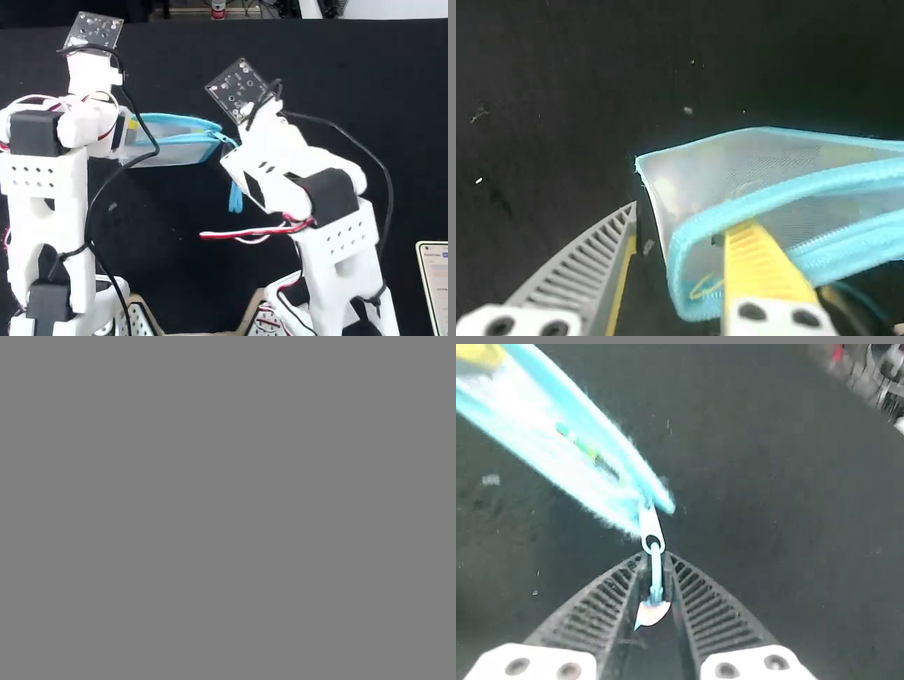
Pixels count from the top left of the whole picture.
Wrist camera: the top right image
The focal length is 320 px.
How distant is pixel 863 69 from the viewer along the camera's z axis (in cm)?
31.8

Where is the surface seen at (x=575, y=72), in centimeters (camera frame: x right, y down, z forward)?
(-10.3, -9.7, 34.0)

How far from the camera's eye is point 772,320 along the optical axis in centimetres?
7.4

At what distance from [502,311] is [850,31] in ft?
1.219

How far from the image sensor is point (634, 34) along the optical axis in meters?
0.339

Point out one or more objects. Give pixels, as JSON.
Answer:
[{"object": "pouch", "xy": [736, 181]}]

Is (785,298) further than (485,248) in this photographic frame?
No

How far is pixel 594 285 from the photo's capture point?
8.9 cm

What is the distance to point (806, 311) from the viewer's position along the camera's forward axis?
0.253 feet

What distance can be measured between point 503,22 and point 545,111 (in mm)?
114

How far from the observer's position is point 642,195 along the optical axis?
0.318 m

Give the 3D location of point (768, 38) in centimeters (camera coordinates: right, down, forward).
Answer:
(9.9, -12.9, 32.9)

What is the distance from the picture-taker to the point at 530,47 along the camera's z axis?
347mm

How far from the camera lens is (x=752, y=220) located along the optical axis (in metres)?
0.121

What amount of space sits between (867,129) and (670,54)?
0.211m

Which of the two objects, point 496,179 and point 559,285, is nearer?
point 559,285

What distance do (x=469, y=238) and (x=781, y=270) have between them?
0.348 m
